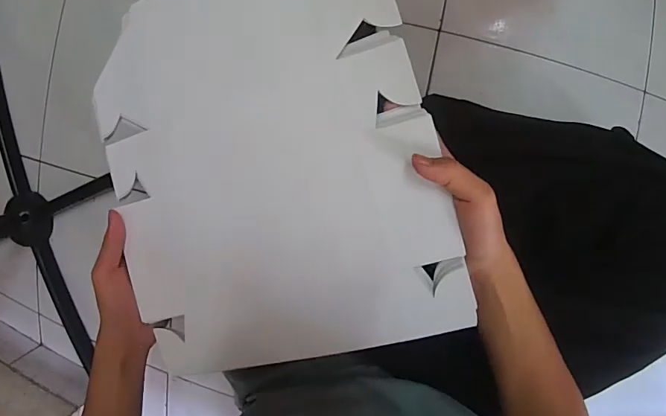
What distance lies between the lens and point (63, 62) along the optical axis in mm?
607

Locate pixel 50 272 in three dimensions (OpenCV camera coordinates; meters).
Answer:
(-0.473, 0.113, 0.658)

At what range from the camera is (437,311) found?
13.56 inches

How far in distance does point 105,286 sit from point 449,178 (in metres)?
0.293

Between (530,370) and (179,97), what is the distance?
1.202ft

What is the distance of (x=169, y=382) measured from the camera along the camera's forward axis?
27.18 inches

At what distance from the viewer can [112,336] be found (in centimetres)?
35.4

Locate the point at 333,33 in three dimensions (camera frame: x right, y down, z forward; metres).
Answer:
(0.000, -0.130, 0.324)

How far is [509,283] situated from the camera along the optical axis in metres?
0.339

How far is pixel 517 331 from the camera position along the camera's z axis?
337 mm

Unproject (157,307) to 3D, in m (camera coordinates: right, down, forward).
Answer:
(-0.160, 0.092, 0.390)

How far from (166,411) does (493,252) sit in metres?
0.644

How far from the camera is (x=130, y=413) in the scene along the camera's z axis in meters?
0.367

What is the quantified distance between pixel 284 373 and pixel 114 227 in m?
0.221

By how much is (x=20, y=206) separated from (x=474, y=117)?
26.99 inches

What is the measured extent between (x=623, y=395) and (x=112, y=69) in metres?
0.830

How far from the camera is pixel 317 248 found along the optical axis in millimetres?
353

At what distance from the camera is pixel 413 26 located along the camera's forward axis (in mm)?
533
